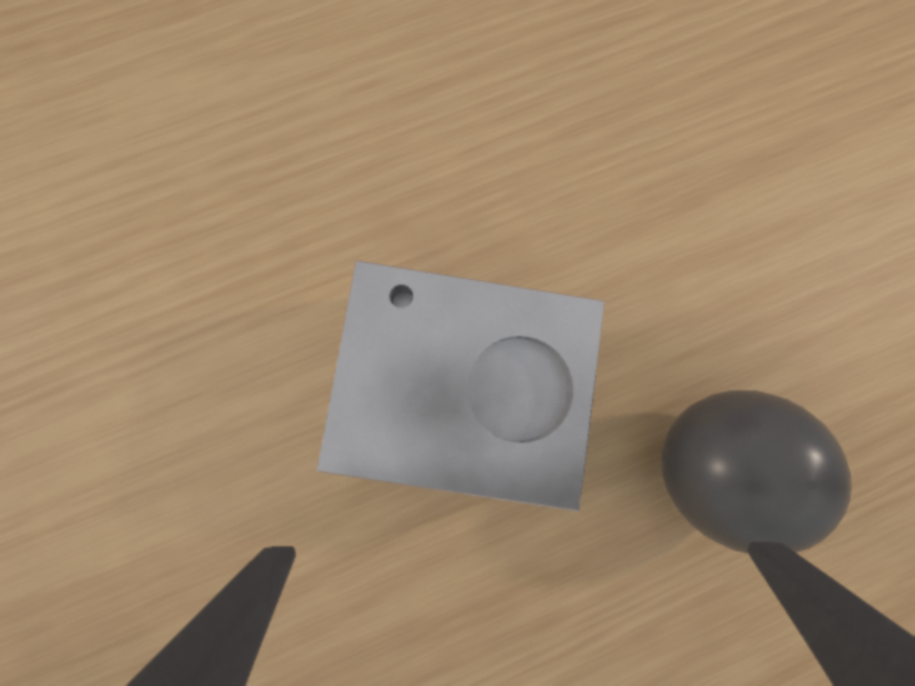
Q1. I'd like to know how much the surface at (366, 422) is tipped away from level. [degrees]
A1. 0

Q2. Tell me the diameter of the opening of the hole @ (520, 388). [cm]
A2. 3.6

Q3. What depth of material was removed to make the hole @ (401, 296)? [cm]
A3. 1.2

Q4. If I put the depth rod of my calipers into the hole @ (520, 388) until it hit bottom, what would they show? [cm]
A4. 0.7

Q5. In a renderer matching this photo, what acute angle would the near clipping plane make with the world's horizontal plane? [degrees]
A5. 7

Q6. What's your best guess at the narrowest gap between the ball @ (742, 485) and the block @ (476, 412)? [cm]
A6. 3.9

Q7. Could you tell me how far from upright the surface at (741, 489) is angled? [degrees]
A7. 53

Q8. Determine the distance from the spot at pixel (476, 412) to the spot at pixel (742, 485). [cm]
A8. 9.0

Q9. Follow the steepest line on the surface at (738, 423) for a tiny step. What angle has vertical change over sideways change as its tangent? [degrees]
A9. 51

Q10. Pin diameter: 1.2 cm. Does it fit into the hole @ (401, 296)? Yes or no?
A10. no

